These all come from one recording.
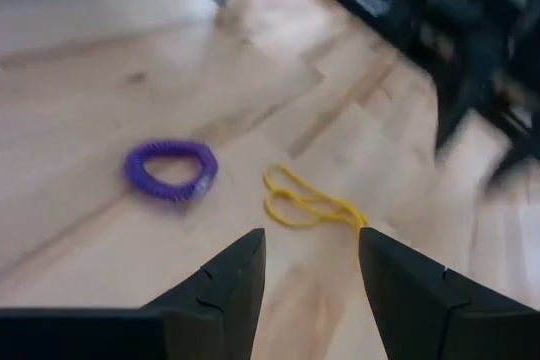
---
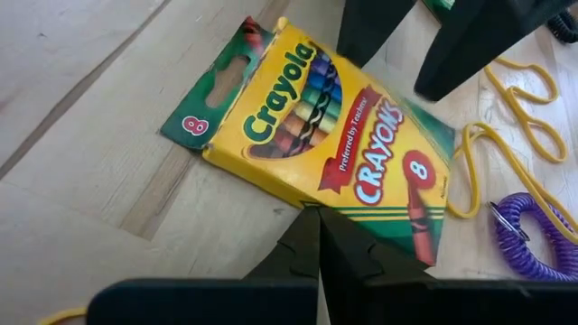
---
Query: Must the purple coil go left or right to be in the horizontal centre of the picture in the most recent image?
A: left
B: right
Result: A: left
